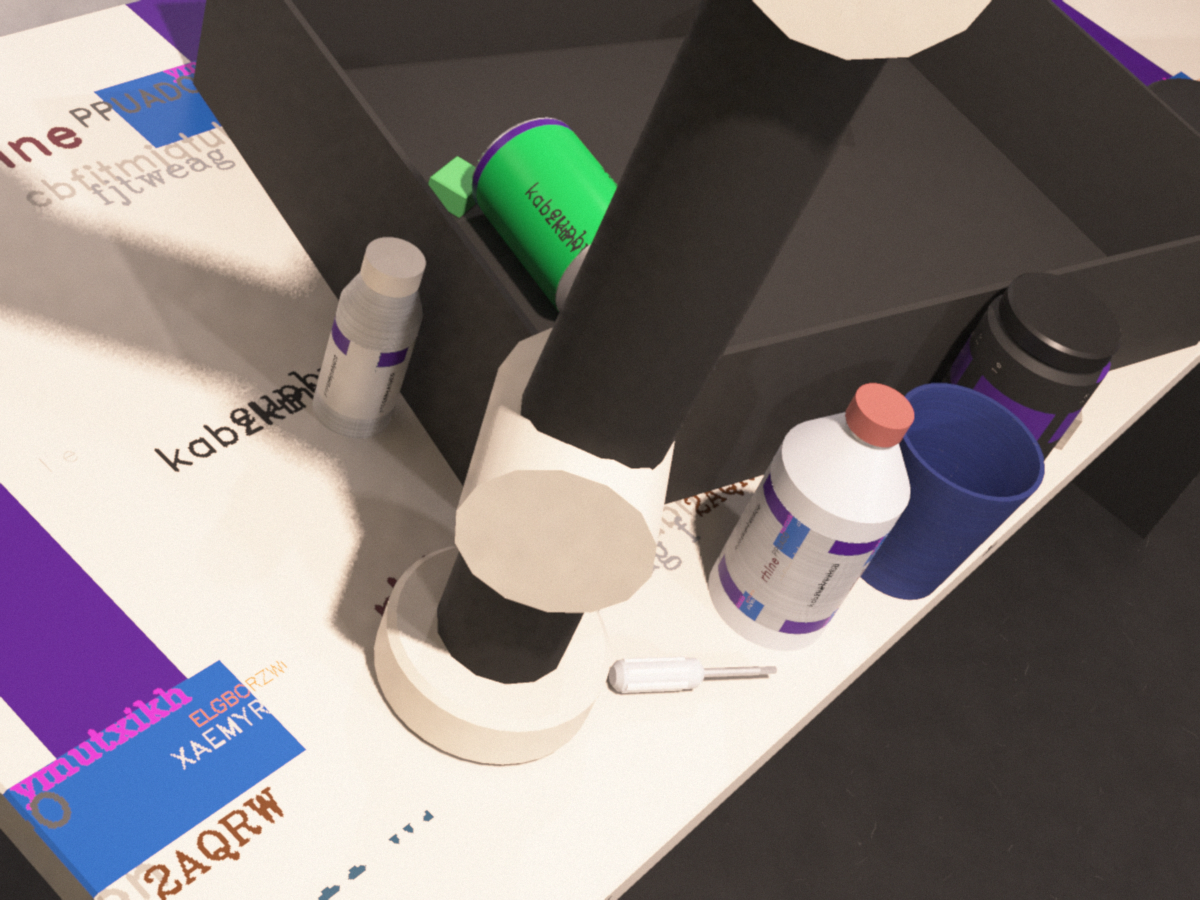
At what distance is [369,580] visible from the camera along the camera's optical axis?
32.35 inches

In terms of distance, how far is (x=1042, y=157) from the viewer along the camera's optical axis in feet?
4.16

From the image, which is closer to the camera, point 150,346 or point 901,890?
point 150,346

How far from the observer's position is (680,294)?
1.948ft

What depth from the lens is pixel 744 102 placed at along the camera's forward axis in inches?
21.22

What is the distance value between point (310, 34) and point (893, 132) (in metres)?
0.52

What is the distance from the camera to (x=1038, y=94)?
4.128ft

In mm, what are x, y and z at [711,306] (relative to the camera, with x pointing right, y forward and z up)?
(40, 599, 52)

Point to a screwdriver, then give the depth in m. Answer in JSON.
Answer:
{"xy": [670, 673], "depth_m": 0.820}

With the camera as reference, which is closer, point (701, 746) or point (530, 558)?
point (530, 558)

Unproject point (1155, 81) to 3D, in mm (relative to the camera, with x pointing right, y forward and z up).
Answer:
(493, 1475, 327)

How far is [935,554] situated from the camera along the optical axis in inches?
35.09

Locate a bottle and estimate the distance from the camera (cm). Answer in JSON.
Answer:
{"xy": [371, 341], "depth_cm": 83.4}

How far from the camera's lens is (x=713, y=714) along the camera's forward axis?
83.0cm

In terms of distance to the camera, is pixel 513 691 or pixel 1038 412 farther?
pixel 1038 412

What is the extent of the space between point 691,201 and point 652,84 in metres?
0.67

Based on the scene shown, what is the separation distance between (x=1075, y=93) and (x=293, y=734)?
0.79m

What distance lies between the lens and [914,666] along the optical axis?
6.964ft

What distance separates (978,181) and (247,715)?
0.75m
